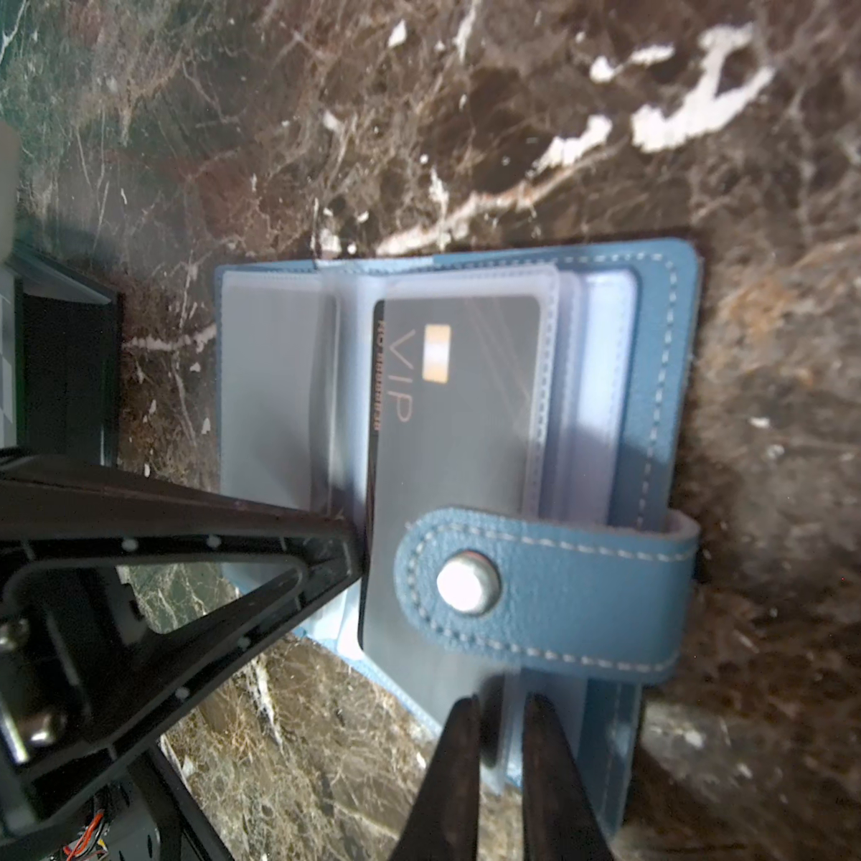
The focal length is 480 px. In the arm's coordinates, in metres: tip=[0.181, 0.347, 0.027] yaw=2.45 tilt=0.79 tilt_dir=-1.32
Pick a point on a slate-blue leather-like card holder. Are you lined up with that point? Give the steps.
Slate-blue leather-like card holder: at (661, 357)
Going straight down, the gripper lands at: (497, 719)
Gap right in the image ~ 0.031 m
Gap up in the image ~ 0.065 m
Image right, in the arm's axes = (cos(yaw), sin(yaw)) = (cos(2.45), sin(2.45)) = (-0.770, 0.638)
Image up, in the arm's axes = (-sin(yaw), cos(yaw)) = (-0.638, -0.770)
Move = gap right * image right + gap up * image up = 0.031 * (-0.770, 0.638) + 0.065 * (-0.638, -0.770) = (-0.065, -0.030) m
Goal = tip + move = (0.181, 0.347) + (-0.065, -0.030) = (0.116, 0.317) m
Distance to move = sqrt((-0.065)**2 + (-0.030)**2) = 0.072 m
Lined up (within 0.02 m)? 0.072 >= 0.02, so no
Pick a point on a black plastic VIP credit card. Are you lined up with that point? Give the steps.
Black plastic VIP credit card: at (453, 417)
Going straight down, the gripper lands at: (497, 719)
Gap right in the image ~ -0.010 m
Gap up in the image ~ 0.056 m
Image right, in the arm's axes = (cos(yaw), sin(yaw)) = (cos(2.45), sin(2.45)) = (-0.770, 0.638)
Image up, in the arm's axes = (-sin(yaw), cos(yaw)) = (-0.638, -0.770)
Move = gap right * image right + gap up * image up = -0.010 * (-0.770, 0.638) + 0.056 * (-0.638, -0.770) = (-0.028, -0.050) m
Goal = tip + move = (0.181, 0.347) + (-0.028, -0.050) = (0.153, 0.297) m
Distance to move = sqrt((-0.028)**2 + (-0.050)**2) = 0.057 m
Lined up (within 0.02 m)? 0.057 >= 0.02, so no
